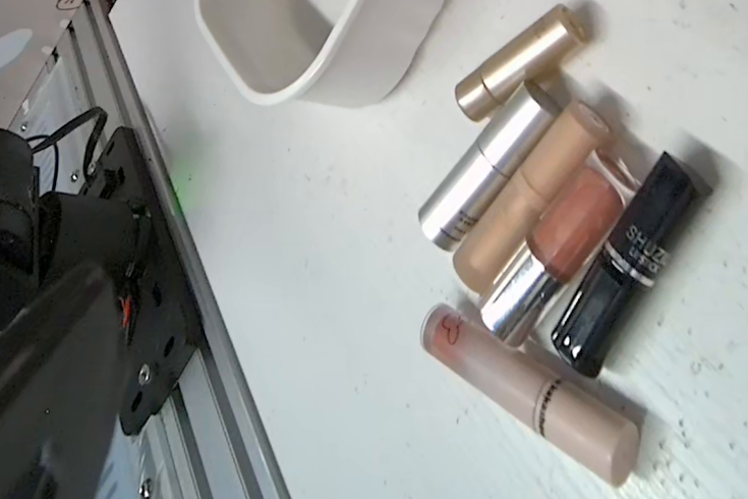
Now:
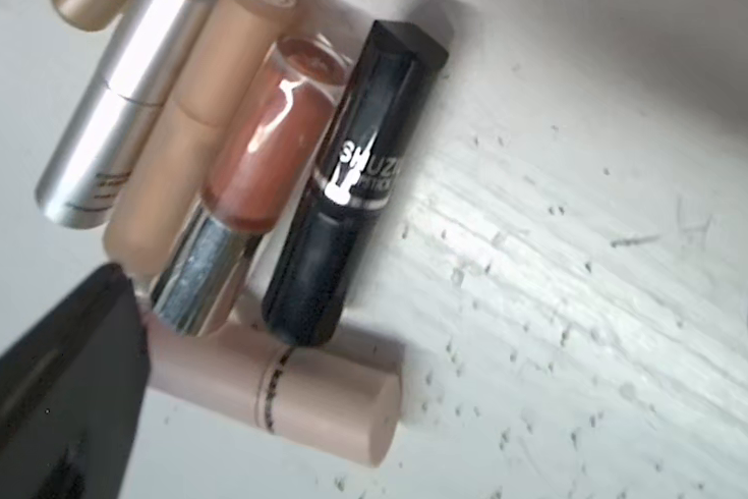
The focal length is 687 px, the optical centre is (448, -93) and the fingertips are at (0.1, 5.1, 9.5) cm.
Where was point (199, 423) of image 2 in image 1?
[491, 415]
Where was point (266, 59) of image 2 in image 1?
[587, 160]
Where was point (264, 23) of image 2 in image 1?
[589, 137]
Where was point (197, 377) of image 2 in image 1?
[495, 376]
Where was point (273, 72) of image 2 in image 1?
[589, 171]
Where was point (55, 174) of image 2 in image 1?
[432, 205]
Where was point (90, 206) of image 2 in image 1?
[450, 233]
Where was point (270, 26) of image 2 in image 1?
[593, 139]
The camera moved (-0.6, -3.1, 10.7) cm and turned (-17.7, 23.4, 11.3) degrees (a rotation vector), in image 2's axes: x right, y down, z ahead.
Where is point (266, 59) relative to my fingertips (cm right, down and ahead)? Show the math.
Match in image 1: (587, 160)
Lens distortion: small, but non-square pixels can throw off triangulation
Estimated depth ≈ 17.5 cm
Right of the camera ≈ -4.6 cm
Down from the camera ≈ 3.6 cm
From the fingertips = (right, down, depth) - fingertips = (-4.6, 3.6, 17.5) - (0.1, 5.1, 9.5) = (-4.7, -1.5, 8.0) cm
Between the fingers? no
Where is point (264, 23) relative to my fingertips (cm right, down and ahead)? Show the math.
Match in image 1: (589, 137)
Lens distortion: small, but non-square pixels can throw off triangulation
Estimated depth ≈ 17.5 cm
Right of the camera ≈ -4.7 cm
Down from the camera ≈ 2.8 cm
From the fingertips = (right, down, depth) - fingertips = (-4.7, 2.8, 17.5) - (0.1, 5.1, 9.5) = (-4.8, -2.3, 8.0) cm
Between the fingers? no
